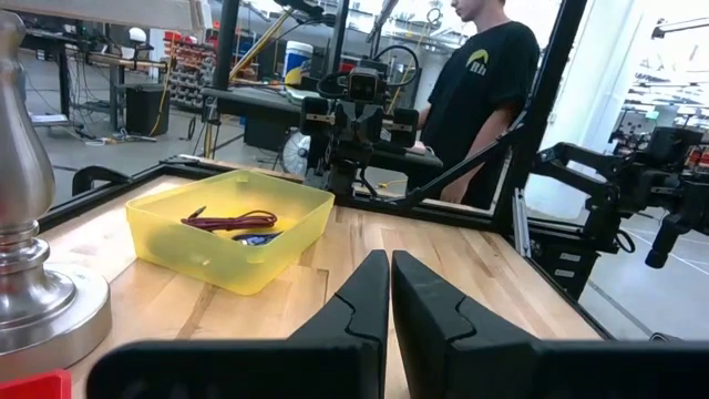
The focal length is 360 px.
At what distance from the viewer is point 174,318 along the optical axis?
0.924 ft

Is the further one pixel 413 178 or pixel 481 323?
pixel 413 178

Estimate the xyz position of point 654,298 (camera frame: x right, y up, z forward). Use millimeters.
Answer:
(1716, -554, 2052)

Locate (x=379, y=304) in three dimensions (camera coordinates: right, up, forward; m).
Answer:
(0.004, -0.020, 0.071)

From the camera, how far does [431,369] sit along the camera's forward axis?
0.068 meters

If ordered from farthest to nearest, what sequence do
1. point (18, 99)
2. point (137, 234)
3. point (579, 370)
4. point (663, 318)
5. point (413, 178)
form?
point (663, 318) > point (413, 178) > point (137, 234) > point (18, 99) > point (579, 370)

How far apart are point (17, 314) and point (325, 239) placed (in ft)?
0.907

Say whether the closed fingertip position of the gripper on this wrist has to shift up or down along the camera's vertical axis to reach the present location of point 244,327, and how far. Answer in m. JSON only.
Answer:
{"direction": "down", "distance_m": 0.082}

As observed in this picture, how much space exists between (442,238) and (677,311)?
7.480ft

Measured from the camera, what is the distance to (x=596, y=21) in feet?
10.090

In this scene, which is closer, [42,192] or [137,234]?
[42,192]

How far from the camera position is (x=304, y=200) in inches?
20.16

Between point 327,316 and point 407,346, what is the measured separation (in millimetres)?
30

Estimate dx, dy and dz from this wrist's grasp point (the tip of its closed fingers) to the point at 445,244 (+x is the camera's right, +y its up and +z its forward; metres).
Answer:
(0.110, -0.037, 0.378)

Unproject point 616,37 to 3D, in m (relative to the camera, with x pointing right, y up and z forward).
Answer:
(2.233, 1.429, 3.059)

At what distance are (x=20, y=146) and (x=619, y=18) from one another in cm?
401.9

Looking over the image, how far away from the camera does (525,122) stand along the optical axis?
663 mm

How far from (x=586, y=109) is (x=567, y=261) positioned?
10.484ft

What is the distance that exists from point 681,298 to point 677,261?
66.8cm

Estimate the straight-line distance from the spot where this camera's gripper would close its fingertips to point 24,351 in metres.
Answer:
0.258

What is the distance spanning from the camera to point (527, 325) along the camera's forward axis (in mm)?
367

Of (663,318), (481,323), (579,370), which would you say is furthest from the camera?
(663,318)

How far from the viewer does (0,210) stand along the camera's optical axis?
0.244m

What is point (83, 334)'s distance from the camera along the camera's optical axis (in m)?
0.246

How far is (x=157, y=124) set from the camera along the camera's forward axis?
10.515 feet

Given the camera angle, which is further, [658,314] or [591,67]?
[591,67]

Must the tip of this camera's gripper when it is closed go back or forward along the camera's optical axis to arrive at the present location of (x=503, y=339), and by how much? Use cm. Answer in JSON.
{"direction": "back", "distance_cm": 5.3}
